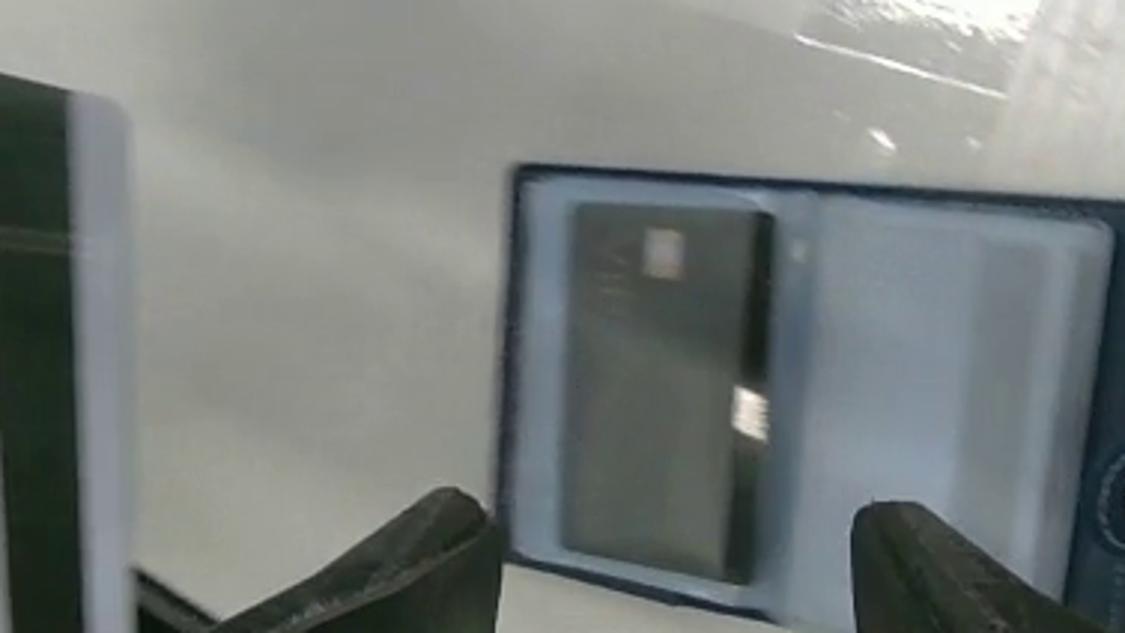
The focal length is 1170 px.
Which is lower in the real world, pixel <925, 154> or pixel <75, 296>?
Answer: pixel <925, 154>
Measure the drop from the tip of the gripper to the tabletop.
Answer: 12.2 centimetres
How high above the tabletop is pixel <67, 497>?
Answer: 16.1 centimetres
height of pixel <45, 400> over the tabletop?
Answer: 16.4 centimetres
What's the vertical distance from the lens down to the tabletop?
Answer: 25.2 centimetres
